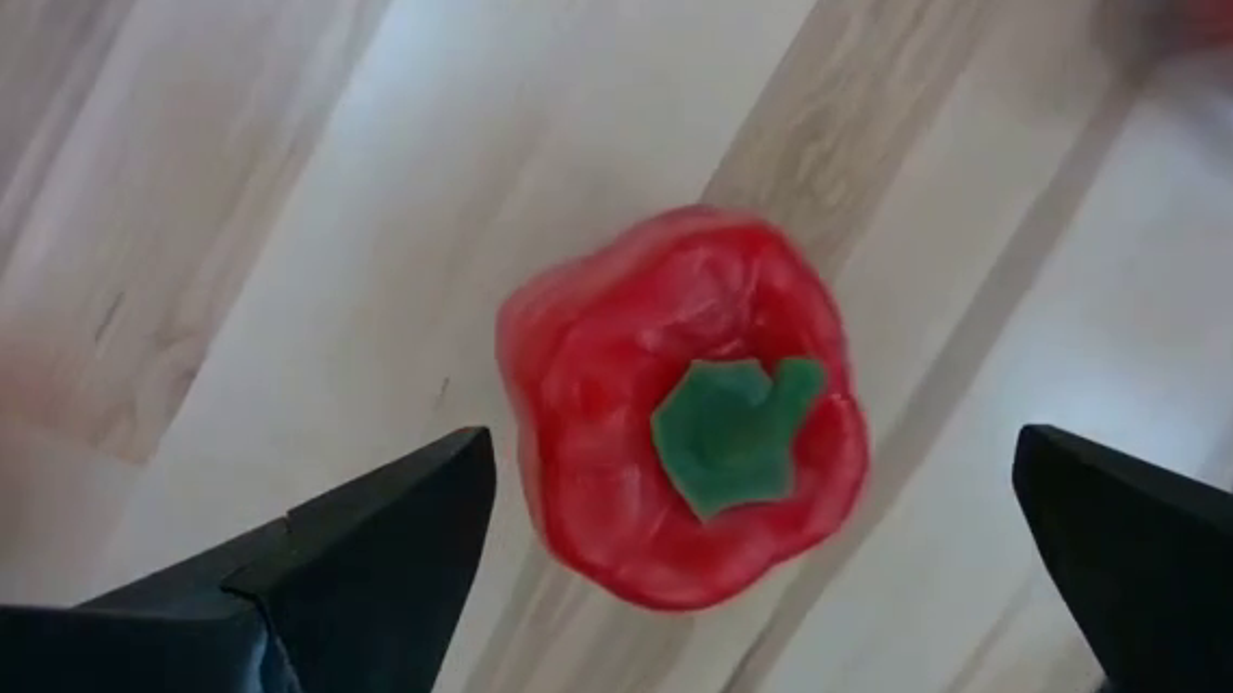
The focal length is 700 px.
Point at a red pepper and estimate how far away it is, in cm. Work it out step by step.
Pixel: (685, 403)
Edge pixels: (633, 227), (734, 595)
Size in the image = sqrt((734 - 633)^2 + (595 - 227)^2) = 382 px
Real size: about 7.0 cm
Depth = focal length * real size / size in the image = 700 * 7.0 / 382 = 12.8 cm
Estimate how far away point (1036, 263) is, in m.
0.221
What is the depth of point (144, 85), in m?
0.155
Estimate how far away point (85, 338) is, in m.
0.165
